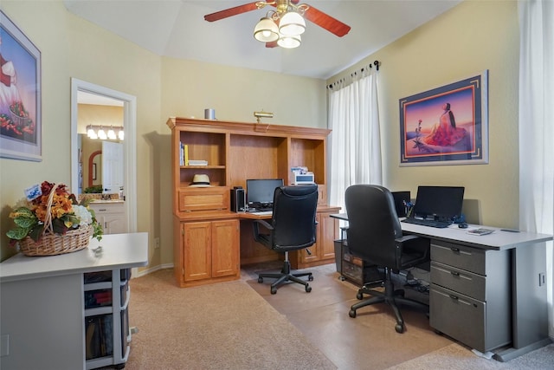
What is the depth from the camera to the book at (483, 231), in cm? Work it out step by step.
Edges: (467, 231), (494, 231)
Physical span parallel to the image plane ≈ 19.8 cm
Span in the image = 494 − 467 = 27 px
Focal length ≈ 290 px
Depth = focal length × physical span / span in the image = 290 × 19.8 / 27 = 212.7 cm
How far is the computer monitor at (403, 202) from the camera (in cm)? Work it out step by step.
Edges: (401, 191), (401, 217)
Physical span parallel to the image plane ≈ 28.6 cm
Span in the image = 217 − 191 = 26 px
Depth = focal length × physical span / span in the image = 290 × 28.6 / 26 = 319.0 cm
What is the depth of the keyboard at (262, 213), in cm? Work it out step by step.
Edges: (249, 213), (272, 213)
Physical span parallel to the image plane ≈ 26.5 cm
Span in the image = 272 − 249 = 23 px
Depth = focal length × physical span / span in the image = 290 × 26.5 / 23 = 334.1 cm
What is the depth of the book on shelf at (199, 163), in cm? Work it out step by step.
Edges: (188, 162), (207, 162)
Physical span parallel to the image plane ≈ 23.6 cm
Span in the image = 207 − 188 = 19 px
Depth = focal length × physical span / span in the image = 290 × 23.6 / 19 = 360.2 cm
